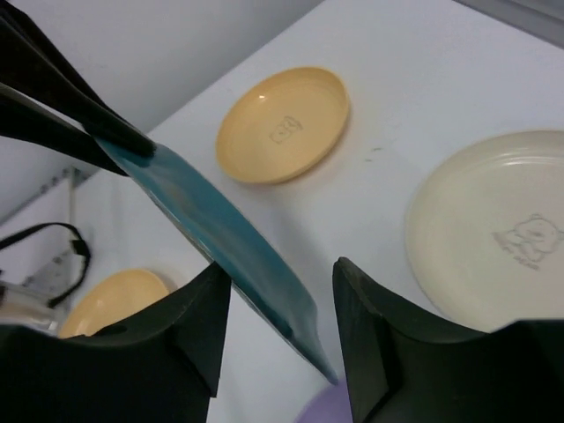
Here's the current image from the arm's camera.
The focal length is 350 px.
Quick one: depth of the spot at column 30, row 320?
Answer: 476 millimeters
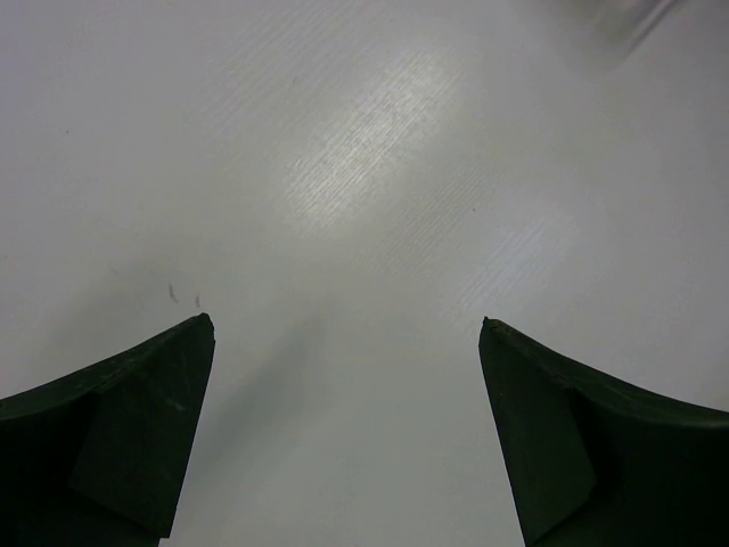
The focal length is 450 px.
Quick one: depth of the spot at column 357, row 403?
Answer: 331 millimeters
